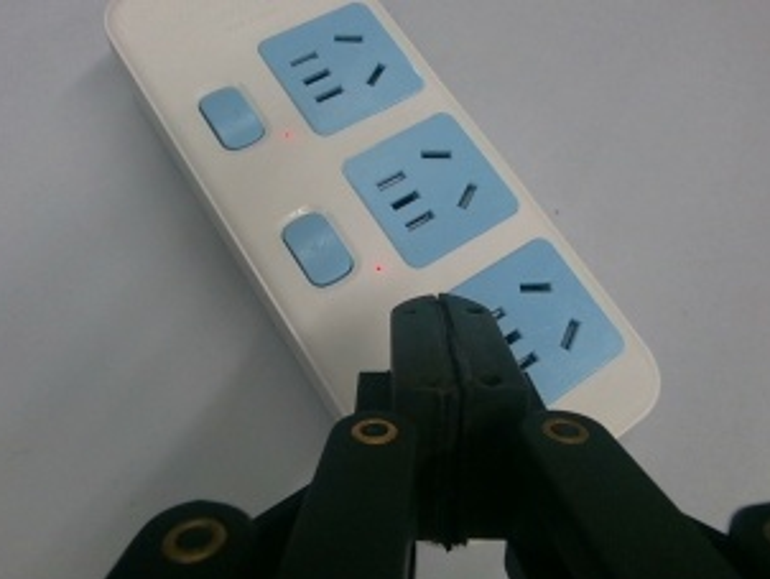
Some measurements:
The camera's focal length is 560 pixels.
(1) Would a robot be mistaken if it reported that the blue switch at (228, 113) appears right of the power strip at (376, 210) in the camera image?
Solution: Yes.
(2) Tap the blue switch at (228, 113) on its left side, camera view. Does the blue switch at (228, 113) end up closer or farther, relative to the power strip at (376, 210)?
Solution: Closer.
